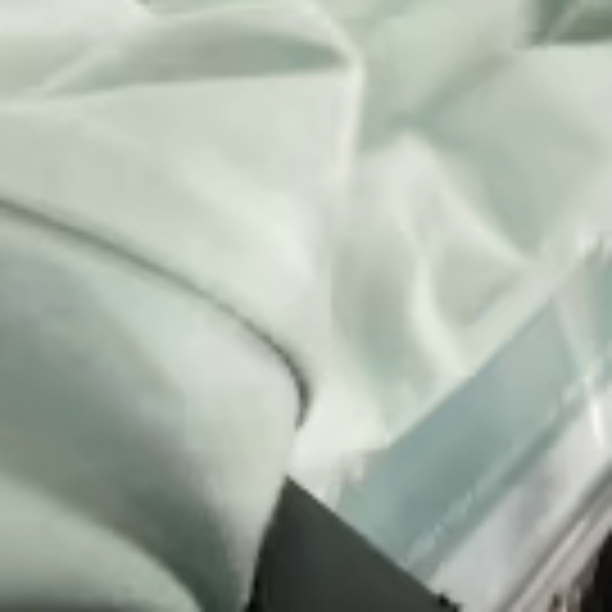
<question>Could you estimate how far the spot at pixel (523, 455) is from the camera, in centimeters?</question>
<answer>Approximately 57.1 cm</answer>
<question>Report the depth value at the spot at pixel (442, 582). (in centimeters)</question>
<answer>Approximately 51.1 cm</answer>
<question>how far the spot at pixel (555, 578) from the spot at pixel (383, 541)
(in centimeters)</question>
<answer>Approximately 17.1 cm</answer>
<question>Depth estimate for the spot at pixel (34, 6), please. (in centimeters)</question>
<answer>Approximately 28.2 cm</answer>
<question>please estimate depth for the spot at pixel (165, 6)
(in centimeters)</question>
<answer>Approximately 32.2 cm</answer>
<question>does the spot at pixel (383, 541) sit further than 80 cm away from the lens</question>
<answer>No</answer>
